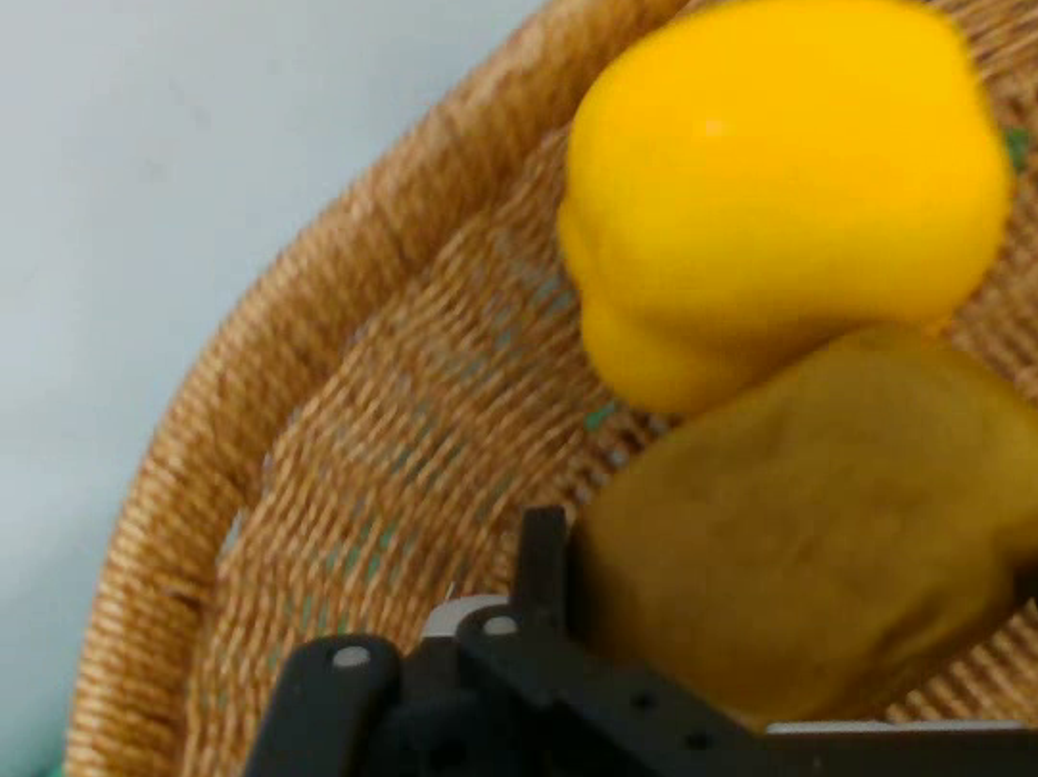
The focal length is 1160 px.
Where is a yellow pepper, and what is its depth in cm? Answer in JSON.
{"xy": [778, 183], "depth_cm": 17.6}
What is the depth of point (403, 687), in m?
0.136
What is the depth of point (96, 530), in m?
0.292
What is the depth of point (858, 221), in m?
0.175
